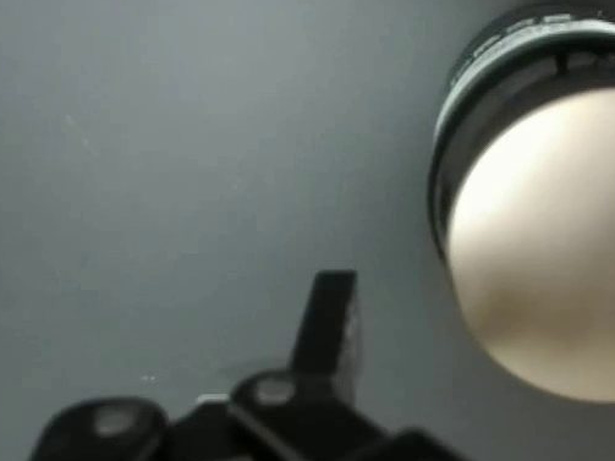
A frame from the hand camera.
sensor-to-bottle at (x=610, y=245) distance = 15.1 cm
point-to-point distance point (x=204, y=339)–the bottle at (x=610, y=245) = 17.1 cm
depth reading for point (x=303, y=219) = 27.7 cm
est. distance point (x=385, y=159) to point (x=219, y=356) = 8.6 cm
point (x=385, y=159) observed depth = 26.6 cm
point (x=204, y=339) z-depth = 29.6 cm
point (x=60, y=54) depth value = 27.2 cm
point (x=314, y=155) to point (x=54, y=241) straight line = 8.7 cm
